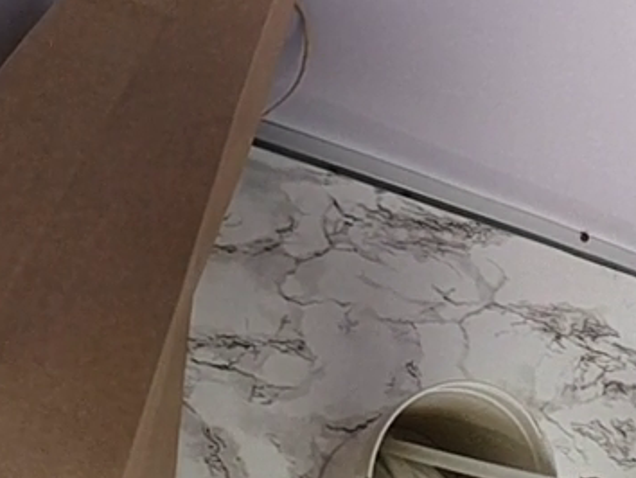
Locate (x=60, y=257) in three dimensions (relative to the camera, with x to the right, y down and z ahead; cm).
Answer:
(-8.8, 0.7, 19.4)

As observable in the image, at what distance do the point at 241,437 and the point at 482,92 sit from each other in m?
0.317

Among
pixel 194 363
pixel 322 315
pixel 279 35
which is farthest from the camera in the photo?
pixel 322 315

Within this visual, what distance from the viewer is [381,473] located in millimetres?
368

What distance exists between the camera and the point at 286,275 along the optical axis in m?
0.484

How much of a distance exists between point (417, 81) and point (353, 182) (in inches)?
4.41

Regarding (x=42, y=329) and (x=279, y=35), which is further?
(x=279, y=35)

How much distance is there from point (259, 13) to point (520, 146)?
0.297 metres

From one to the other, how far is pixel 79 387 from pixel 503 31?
35.8 centimetres

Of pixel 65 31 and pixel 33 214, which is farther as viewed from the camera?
pixel 65 31

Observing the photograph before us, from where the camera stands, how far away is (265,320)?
1.523 ft

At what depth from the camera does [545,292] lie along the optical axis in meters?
0.513

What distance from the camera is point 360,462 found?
0.975 feet

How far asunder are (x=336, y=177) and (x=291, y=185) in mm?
41

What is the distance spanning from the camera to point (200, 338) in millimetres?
450

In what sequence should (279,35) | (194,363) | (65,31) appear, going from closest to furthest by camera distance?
(65,31) < (279,35) < (194,363)

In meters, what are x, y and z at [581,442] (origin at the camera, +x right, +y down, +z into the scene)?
(0.218, 0.170, 0.453)

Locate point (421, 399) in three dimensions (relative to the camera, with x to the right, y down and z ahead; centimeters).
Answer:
(5.8, 9.0, 33.0)

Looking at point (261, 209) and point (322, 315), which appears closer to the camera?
point (322, 315)

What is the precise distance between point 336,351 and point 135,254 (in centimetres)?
28.6

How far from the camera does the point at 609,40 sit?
371 mm

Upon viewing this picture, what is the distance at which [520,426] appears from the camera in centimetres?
31.0

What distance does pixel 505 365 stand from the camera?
47.5 centimetres
